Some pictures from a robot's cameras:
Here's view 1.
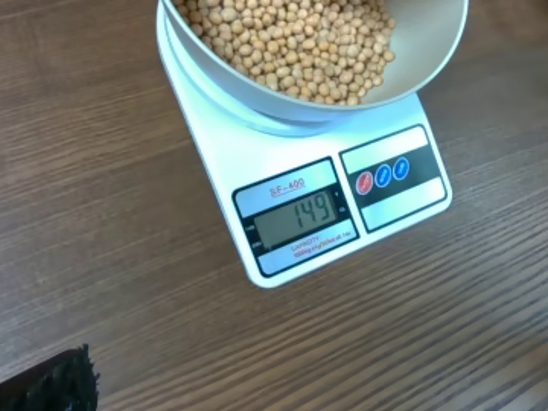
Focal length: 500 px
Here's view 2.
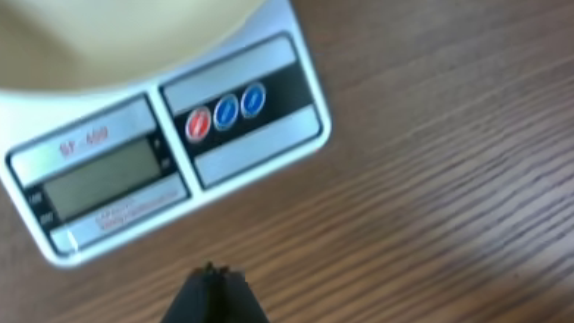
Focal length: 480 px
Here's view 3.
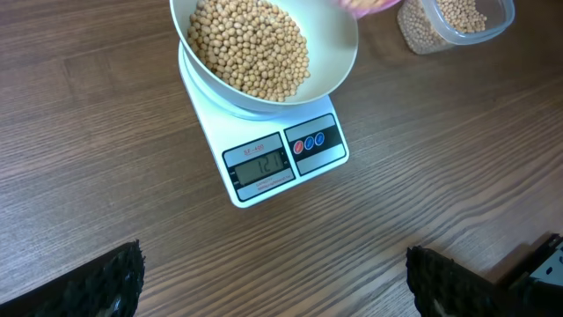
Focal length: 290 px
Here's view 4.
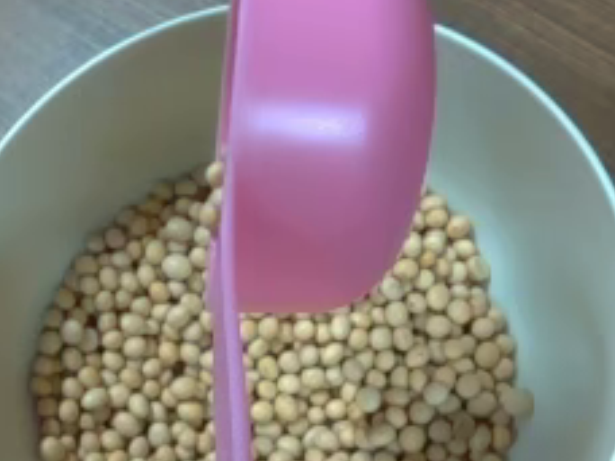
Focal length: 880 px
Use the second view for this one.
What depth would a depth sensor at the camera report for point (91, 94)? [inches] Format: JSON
{"estimate_in": 4.9}
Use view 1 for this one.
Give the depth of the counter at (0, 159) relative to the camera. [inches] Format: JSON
{"estimate_in": 11.5}
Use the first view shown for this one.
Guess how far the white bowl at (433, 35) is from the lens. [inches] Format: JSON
{"estimate_in": 10.5}
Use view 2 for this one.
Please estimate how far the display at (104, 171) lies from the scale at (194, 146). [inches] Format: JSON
{"estimate_in": 1.7}
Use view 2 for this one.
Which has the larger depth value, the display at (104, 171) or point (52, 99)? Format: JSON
{"estimate": "display at (104, 171)"}
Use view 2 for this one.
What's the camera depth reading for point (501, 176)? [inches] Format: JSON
{"estimate_in": 11.7}
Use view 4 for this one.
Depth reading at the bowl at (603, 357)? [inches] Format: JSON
{"estimate_in": 8.0}
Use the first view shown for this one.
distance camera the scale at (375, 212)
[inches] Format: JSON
{"estimate_in": 12.4}
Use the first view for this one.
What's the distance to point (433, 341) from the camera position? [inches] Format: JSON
{"estimate_in": 12.8}
